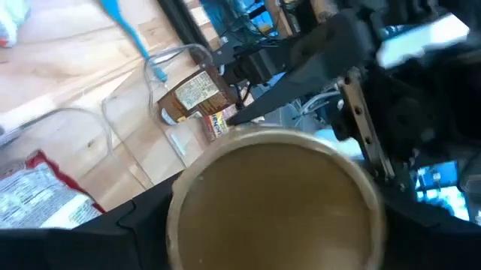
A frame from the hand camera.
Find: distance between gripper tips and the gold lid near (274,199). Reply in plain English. From the end effector fingertips to the gold lid near (274,199) it is 4.0 centimetres.
